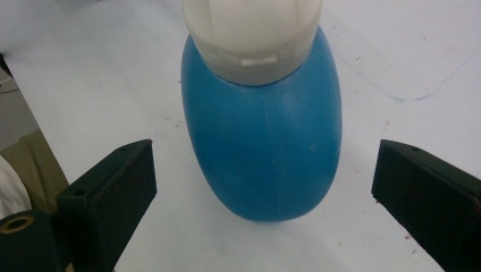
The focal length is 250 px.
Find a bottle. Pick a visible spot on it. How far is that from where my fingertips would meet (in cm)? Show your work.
Where the fingertips would meet: at (259, 150), depth ≈ 11.2 cm
Bottle: at (263, 141), depth ≈ 6.7 cm
Forward = object depth - fingertip depth = 6.7 - 11.2 = -4.5 cm
Right of the fingertips ≈ -0.2 cm
Down from the fingertips ≈ -0.5 cm
Total distance = sqrt(forward^2 + right^2 + down^2) = sqrt((-4.5)^2 + (-0.2)^2 + (-0.5)^2) = 4.5 cm
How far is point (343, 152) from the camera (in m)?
0.23
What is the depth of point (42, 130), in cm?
27.4
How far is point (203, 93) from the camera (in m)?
0.07
